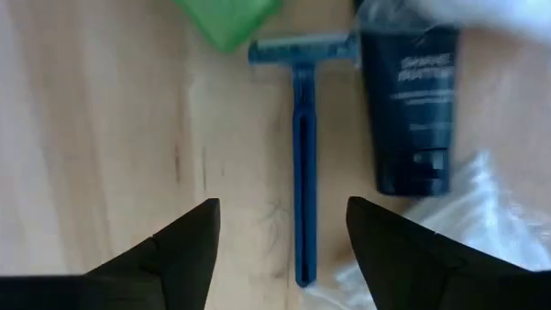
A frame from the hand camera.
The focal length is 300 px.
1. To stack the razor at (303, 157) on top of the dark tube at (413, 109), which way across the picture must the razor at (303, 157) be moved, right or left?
right
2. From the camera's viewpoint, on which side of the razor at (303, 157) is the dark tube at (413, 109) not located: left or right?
left
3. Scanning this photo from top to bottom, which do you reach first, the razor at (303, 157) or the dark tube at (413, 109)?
the dark tube
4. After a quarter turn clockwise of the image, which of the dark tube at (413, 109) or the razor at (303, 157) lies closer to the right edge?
the dark tube
